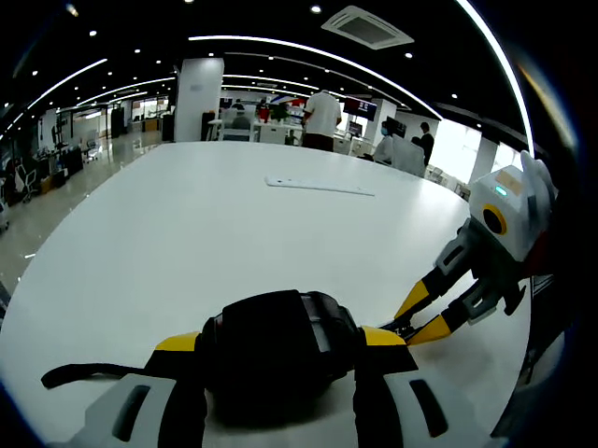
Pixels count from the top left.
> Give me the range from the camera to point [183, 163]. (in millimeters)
489 mm
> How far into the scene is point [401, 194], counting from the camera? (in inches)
24.0 in
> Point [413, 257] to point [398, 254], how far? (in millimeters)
33 mm
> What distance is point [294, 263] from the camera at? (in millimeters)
230 mm
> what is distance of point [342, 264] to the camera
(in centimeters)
24.2 cm
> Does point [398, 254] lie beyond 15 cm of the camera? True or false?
true
